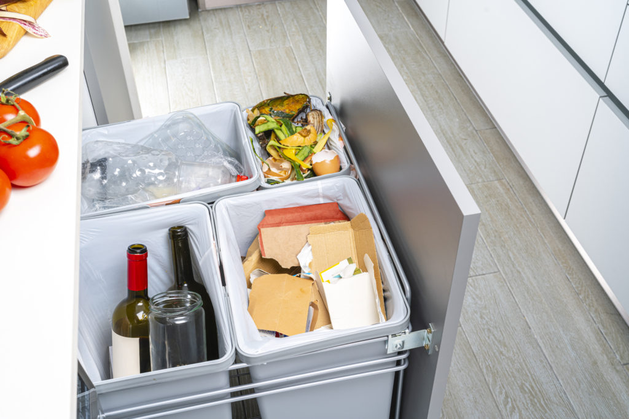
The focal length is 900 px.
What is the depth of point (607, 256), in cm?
215.8
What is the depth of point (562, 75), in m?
2.282
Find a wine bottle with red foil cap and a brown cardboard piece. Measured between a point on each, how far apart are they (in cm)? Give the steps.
Wine bottle with red foil cap: pixel (132, 319), depth: about 154.4 cm
Brown cardboard piece: pixel (345, 247), depth: about 160.1 cm
Difference in the image plane: about 38.6 cm
Depth difference = 160.1 - 154.4 = 5.7 cm
Distance = sqrt(difference in the image plane^2 + depth difference^2) = sqrt(38.6^2 + 5.7^2) = 39.0 cm
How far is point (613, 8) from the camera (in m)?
2.047
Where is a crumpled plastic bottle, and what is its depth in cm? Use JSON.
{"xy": [140, 174], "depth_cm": 178.6}
